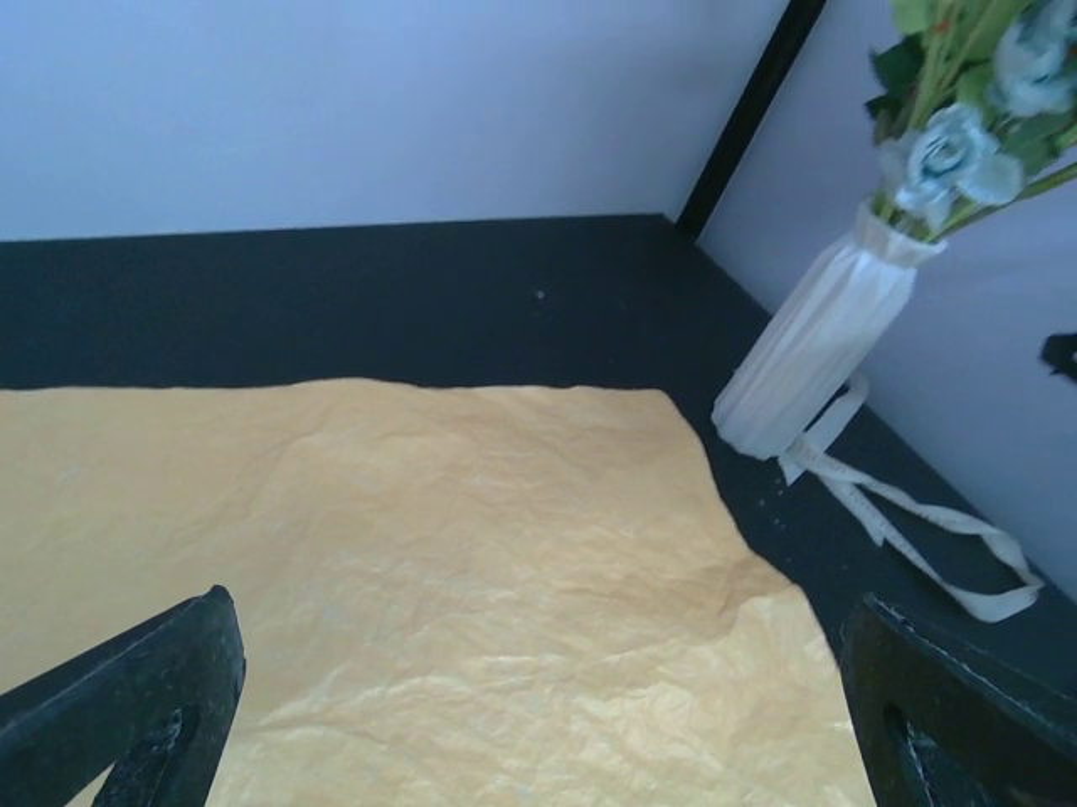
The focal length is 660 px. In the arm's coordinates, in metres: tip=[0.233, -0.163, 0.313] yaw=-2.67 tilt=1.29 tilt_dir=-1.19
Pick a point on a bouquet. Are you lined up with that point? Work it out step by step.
Bouquet: pixel (973, 116)
Going straight down, the gripper lands: below the image
Gap right in the image ≈ 0.248 m
Gap up in the image ≈ 0.352 m
Image right, in the arm's axes = (cos(yaw), sin(yaw)) = (cos(-2.67), sin(-2.67)) = (-0.891, -0.454)
Image up, in the arm's axes = (-sin(yaw), cos(yaw)) = (0.454, -0.891)
Move = gap right · image right + gap up · image up = 0.248 · (-0.891, -0.454) + 0.352 · (0.454, -0.891) = (-0.061, -0.426) m
Target = tip + move = (0.233, -0.163) + (-0.061, -0.426) = (0.172, -0.589) m
Length of the move = √((-0.061)² + (-0.426)²) = 0.430 m
Lined up (within 0.02 m)? 0.430 ≥ 0.02, so no
